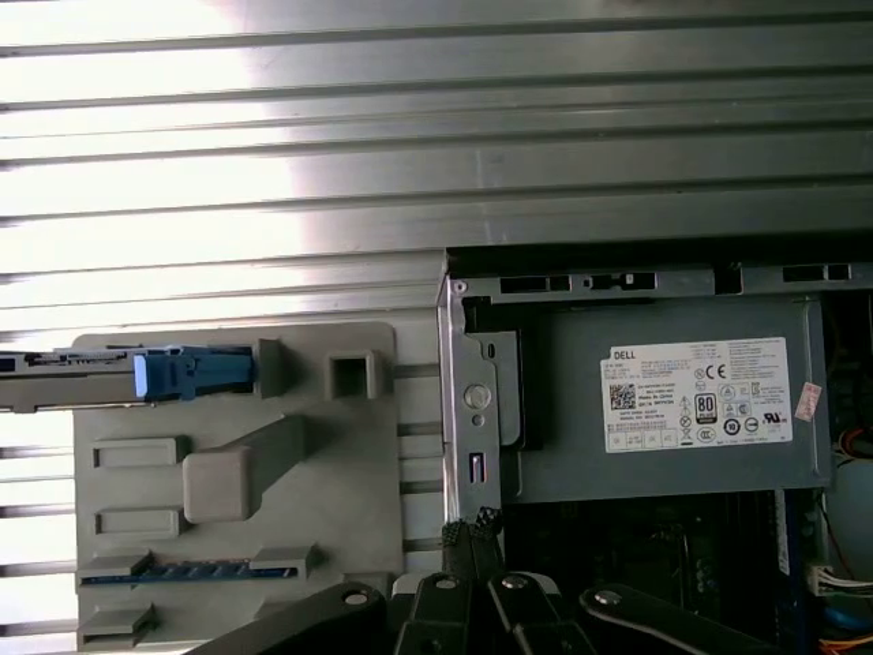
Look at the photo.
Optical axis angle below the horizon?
around 87°
